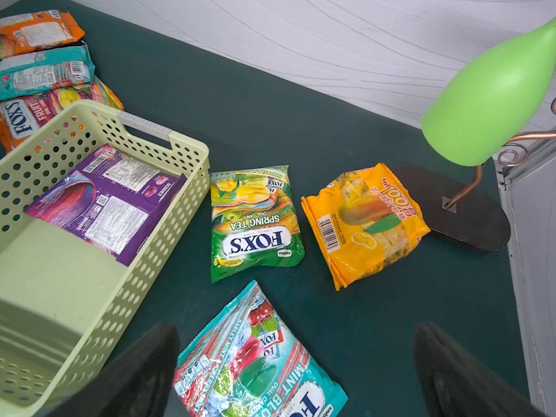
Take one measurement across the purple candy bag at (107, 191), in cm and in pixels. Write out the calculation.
Real span: about 12.9 cm
Edge pixels: (83, 238), (126, 155)
Apparent span = sqrt((126 - 83)^2 + (238 - 155)^2) = 93 px
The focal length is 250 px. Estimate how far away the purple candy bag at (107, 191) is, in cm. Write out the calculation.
Depth = focal length * real span / apparent span = 250 * 12.9 / 93 = 34.7 cm
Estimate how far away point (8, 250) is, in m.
0.32
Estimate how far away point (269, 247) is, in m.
0.36
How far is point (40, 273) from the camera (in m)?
0.32
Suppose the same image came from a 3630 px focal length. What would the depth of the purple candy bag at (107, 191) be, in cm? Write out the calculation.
Depth = focal length * real span / apparent span = 3630 * 12.9 / 93 = 503.5 cm
